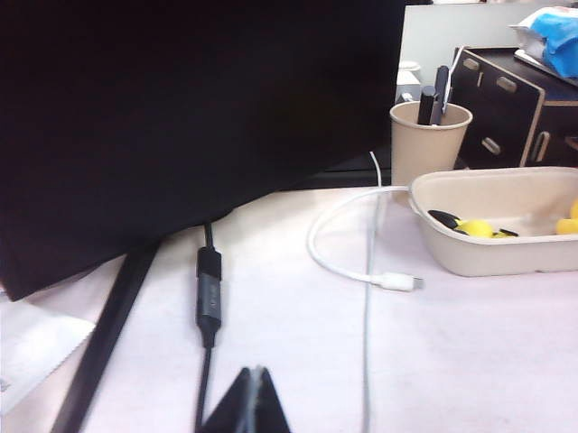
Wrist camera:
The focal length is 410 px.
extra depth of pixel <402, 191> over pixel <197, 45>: 6.4 inches.
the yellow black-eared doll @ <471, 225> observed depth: 13.5 inches.
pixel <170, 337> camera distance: 11.2 inches.
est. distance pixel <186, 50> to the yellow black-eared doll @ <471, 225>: 10.1 inches.
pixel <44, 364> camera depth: 10.5 inches.
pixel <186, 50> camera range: 10.2 inches.
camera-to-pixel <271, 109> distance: 12.6 inches.
